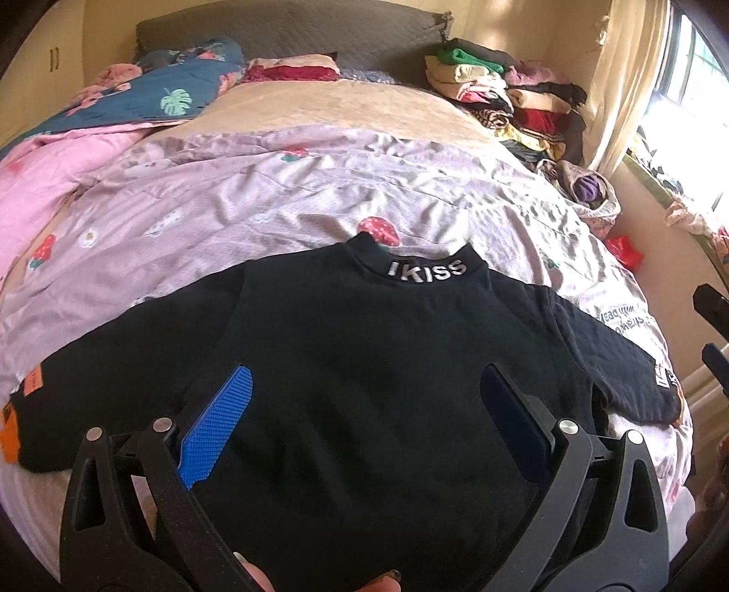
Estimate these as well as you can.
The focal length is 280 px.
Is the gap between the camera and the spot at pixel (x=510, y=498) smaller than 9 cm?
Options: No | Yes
No
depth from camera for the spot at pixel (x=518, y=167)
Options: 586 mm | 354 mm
586 mm
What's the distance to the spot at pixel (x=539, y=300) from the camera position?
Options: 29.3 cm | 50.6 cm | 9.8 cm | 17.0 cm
29.3 cm
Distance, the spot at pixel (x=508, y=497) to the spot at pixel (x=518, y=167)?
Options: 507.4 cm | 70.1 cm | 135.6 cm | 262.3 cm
70.1 cm
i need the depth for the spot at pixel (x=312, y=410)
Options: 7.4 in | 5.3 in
7.4 in
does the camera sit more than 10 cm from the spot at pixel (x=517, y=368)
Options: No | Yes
Yes
